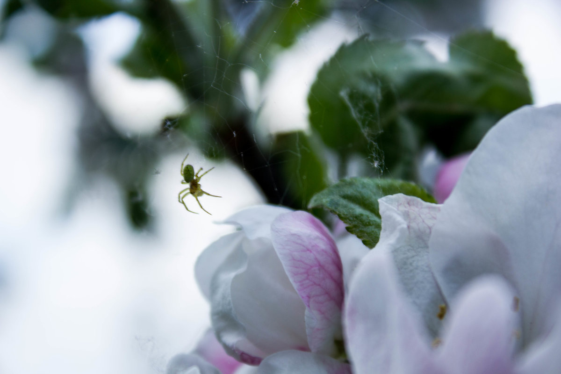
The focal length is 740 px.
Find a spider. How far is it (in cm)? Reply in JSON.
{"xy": [192, 184], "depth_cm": 12.1}
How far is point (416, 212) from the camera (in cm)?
9.8
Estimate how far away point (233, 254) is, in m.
0.114
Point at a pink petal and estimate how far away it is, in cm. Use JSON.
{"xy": [312, 274], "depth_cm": 10.2}
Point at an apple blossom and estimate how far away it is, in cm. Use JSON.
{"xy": [276, 284], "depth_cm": 10.8}
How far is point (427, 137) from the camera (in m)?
0.185
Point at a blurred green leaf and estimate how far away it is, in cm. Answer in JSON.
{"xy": [414, 97], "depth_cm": 17.7}
